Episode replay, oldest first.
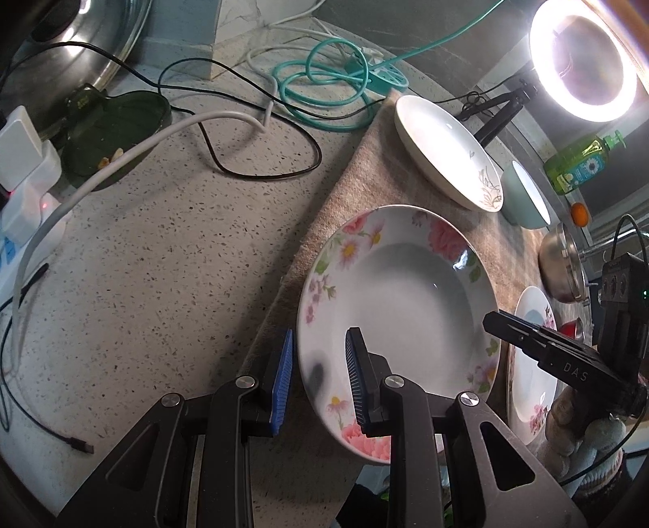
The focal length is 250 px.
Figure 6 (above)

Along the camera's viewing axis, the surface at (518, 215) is 10.3 inches out.
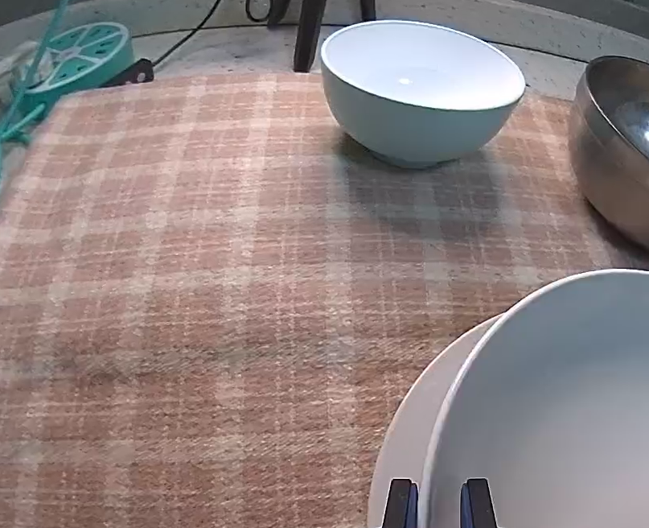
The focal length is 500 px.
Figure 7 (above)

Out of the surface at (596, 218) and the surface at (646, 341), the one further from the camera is the surface at (596, 218).
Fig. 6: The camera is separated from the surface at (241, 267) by 7.0 inches.
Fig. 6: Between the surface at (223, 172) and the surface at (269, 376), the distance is 7.1 inches.
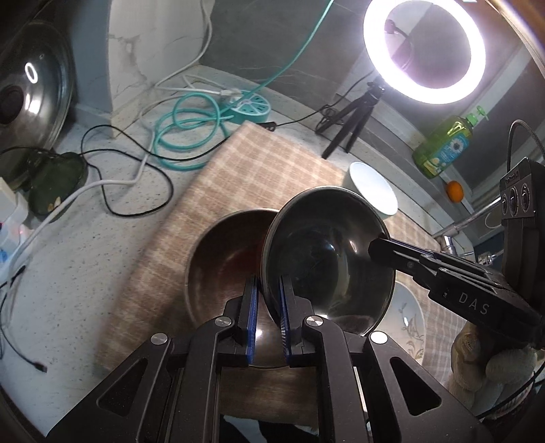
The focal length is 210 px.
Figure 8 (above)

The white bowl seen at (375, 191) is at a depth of 12.1 inches.
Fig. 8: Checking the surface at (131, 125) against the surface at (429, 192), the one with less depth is the surface at (131, 125).
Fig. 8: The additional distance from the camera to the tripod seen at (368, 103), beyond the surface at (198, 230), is 3.7 inches.
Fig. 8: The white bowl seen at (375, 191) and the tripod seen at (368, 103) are 7.7 inches apart.
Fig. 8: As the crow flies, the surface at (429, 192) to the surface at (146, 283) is 28.0 inches.
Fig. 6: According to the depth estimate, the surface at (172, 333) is 5.8 inches from the camera.
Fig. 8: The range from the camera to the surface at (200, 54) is 14.7 inches.
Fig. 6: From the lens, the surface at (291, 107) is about 9.2 inches away.
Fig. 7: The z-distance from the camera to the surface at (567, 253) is 9.7 inches.
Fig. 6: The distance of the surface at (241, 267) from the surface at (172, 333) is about 2.8 inches.
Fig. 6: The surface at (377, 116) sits 9.2 inches from the camera.
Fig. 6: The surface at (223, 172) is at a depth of 7.7 inches.
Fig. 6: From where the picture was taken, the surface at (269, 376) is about 3.3 inches away.
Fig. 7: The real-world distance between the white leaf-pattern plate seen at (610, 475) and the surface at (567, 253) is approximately 5.5 inches.
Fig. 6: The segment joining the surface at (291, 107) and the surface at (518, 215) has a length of 12.9 inches.
